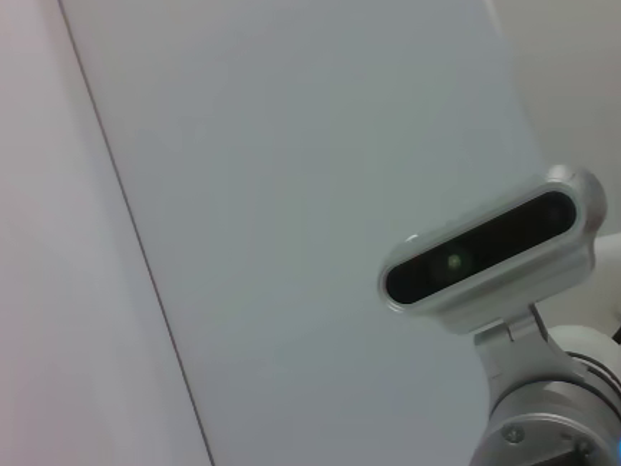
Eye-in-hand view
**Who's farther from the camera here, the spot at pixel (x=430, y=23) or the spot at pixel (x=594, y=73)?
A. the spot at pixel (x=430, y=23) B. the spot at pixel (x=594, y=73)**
B

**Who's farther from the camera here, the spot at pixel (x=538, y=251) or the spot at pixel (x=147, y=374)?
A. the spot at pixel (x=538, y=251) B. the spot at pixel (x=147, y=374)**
B

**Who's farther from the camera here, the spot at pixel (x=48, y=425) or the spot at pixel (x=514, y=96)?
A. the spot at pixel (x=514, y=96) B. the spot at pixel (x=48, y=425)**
A

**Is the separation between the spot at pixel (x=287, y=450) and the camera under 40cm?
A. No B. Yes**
A

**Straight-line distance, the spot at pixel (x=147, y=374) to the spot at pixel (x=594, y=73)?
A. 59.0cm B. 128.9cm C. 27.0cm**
B

